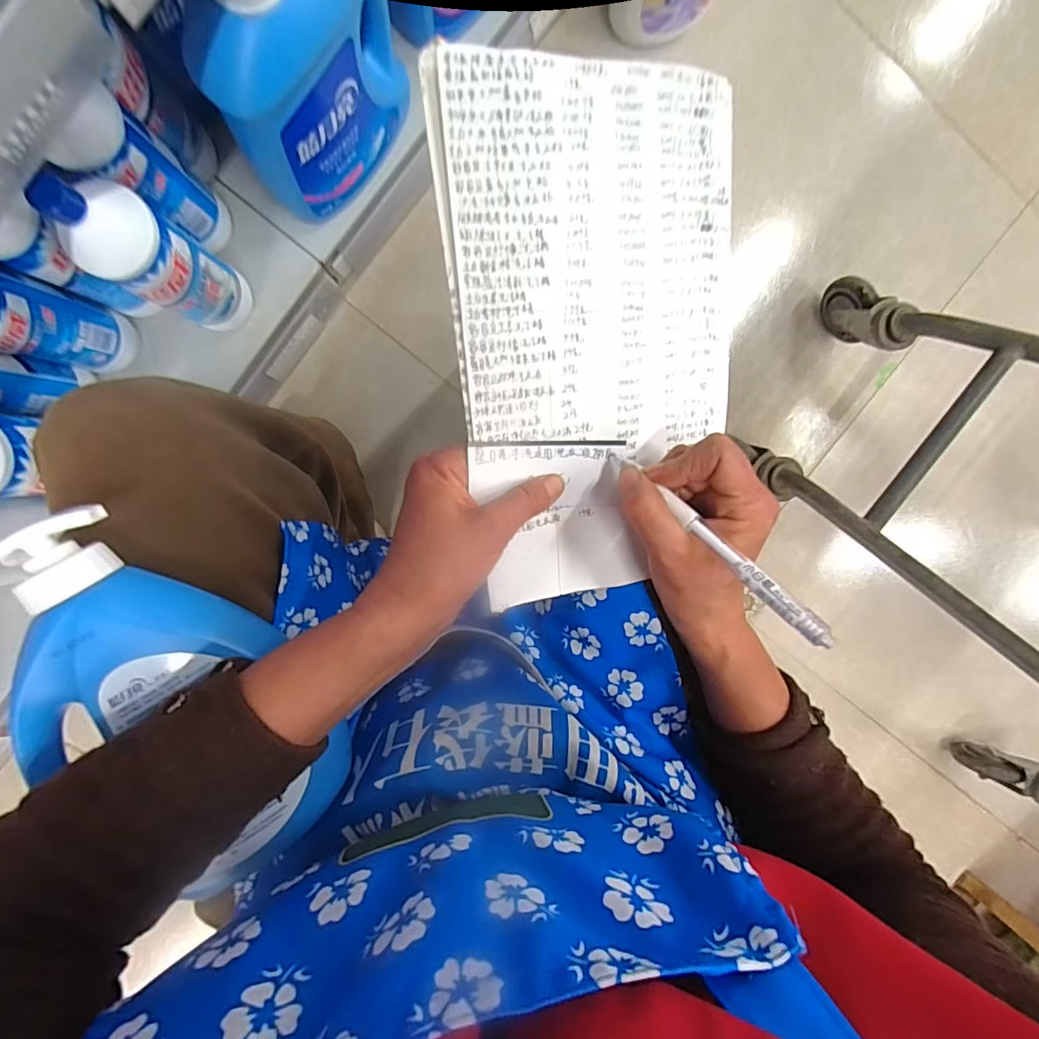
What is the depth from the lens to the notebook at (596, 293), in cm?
28.8
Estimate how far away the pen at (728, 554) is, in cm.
26.0
